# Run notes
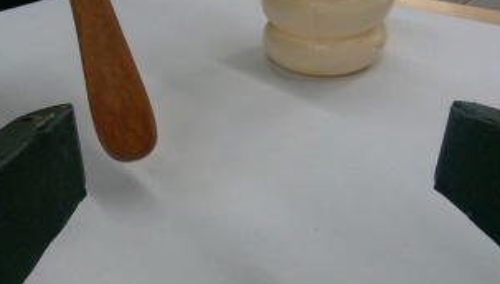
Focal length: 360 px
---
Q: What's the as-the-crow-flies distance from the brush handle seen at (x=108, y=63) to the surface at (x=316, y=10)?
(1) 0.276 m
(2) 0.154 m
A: (2)
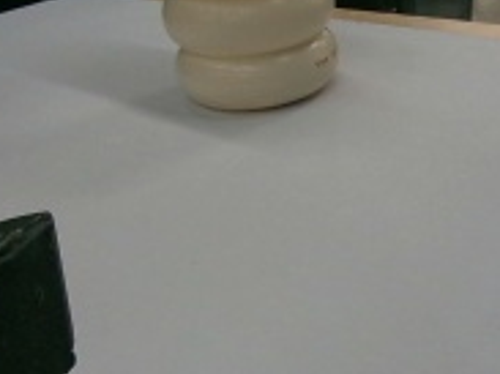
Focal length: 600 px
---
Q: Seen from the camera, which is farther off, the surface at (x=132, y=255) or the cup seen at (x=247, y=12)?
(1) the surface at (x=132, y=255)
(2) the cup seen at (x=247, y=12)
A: (2)
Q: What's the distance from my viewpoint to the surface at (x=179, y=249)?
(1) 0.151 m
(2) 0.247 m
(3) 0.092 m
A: (2)
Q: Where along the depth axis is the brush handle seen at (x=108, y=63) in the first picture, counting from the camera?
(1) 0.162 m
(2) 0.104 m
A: (1)
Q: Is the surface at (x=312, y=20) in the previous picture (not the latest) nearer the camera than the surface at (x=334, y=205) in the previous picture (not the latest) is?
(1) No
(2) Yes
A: (1)
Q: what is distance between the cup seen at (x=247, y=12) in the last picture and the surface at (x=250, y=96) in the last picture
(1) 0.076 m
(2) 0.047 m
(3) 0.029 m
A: (2)
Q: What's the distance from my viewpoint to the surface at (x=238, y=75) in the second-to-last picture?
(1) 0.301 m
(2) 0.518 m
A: (1)
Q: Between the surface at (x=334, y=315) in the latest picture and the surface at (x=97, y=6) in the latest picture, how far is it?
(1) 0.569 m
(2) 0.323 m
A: (1)
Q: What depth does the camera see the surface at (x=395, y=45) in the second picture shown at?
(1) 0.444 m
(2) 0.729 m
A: (1)
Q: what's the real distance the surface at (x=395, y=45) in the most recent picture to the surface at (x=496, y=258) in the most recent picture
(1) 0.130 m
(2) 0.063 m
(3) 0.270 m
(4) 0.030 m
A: (3)
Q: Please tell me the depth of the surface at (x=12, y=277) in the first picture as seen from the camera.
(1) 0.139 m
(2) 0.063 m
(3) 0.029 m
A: (2)
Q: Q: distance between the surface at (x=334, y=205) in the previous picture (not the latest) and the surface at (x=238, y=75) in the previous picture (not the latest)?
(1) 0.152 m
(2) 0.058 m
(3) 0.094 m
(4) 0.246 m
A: (1)
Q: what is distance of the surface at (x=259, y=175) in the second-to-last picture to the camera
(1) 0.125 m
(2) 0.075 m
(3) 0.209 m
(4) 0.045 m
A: (3)
